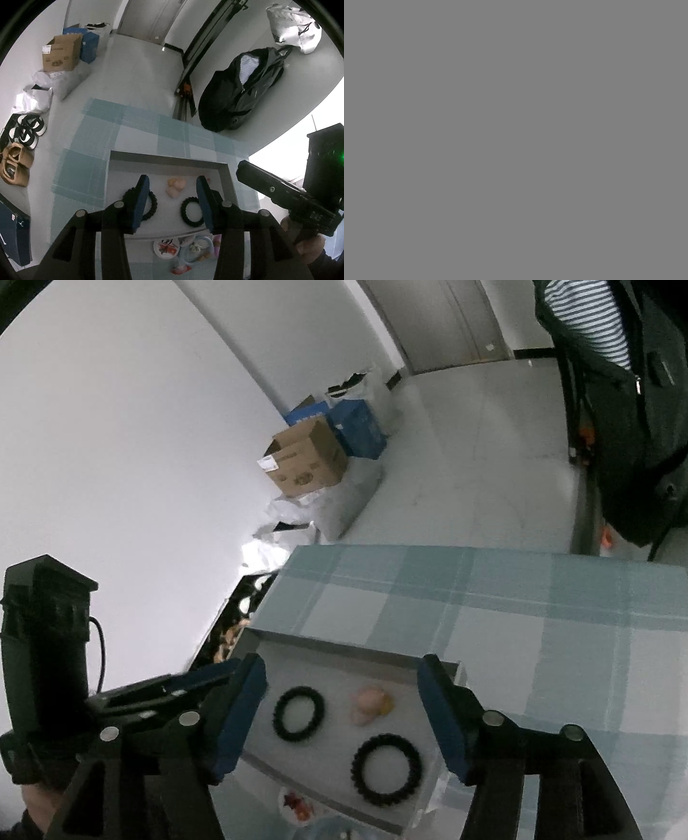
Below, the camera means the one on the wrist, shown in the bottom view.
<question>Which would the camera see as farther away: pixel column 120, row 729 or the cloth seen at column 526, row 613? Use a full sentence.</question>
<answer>Of pixel column 120, row 729 and the cloth seen at column 526, row 613, the one farther from the camera is the cloth seen at column 526, row 613.</answer>
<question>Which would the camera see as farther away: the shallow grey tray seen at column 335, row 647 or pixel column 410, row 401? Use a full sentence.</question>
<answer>Of the shallow grey tray seen at column 335, row 647 and pixel column 410, row 401, the one farther from the camera is pixel column 410, row 401.</answer>
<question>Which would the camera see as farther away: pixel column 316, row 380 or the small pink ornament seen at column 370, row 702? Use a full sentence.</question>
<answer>Of pixel column 316, row 380 and the small pink ornament seen at column 370, row 702, the one farther from the camera is pixel column 316, row 380.</answer>
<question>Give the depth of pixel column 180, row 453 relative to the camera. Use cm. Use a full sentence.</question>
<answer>The camera sees pixel column 180, row 453 at a depth of 87.9 cm.</answer>
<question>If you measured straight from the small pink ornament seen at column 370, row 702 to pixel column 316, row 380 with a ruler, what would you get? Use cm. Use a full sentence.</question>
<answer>Measured in 3D, the distance from the small pink ornament seen at column 370, row 702 to pixel column 316, row 380 is 158.8 cm.</answer>
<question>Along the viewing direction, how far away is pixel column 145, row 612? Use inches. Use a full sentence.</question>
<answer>Pixel column 145, row 612 is at a depth of 32.5 in.</answer>
